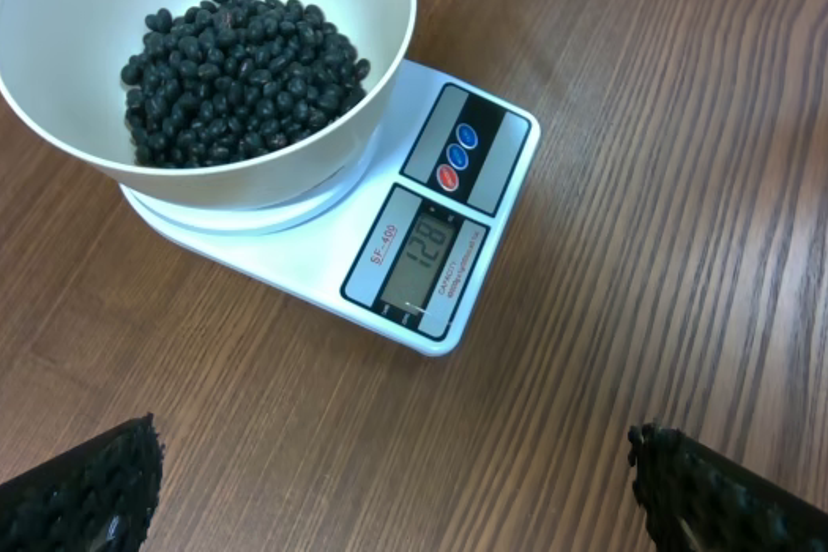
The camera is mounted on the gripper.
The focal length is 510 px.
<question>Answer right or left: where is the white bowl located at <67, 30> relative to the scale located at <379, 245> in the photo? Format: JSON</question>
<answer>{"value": "left"}</answer>
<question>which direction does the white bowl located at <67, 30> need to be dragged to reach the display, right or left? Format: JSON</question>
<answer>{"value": "right"}</answer>
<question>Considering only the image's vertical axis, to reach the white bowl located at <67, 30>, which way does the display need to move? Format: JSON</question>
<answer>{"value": "up"}</answer>
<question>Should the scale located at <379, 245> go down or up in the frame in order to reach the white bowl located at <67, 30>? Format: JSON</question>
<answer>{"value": "up"}</answer>
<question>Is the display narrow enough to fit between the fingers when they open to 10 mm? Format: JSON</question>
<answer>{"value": false}</answer>
